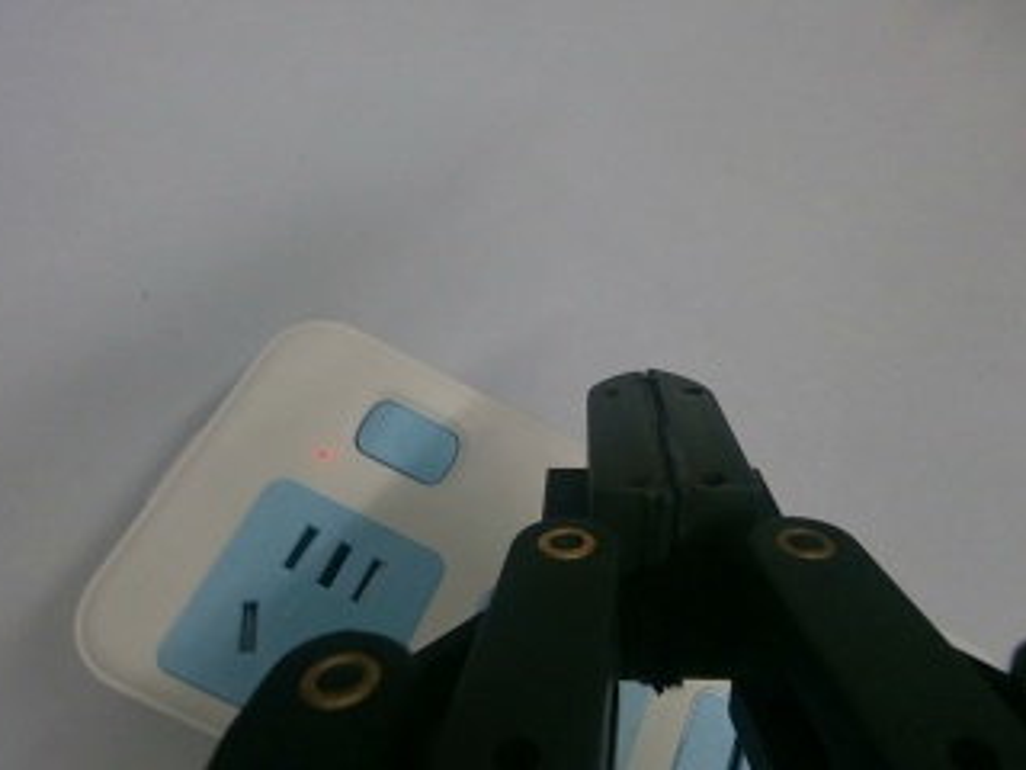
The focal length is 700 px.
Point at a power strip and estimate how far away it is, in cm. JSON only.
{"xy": [347, 498], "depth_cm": 12.4}
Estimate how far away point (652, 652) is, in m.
0.081
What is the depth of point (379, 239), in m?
0.178
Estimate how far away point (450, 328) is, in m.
0.174
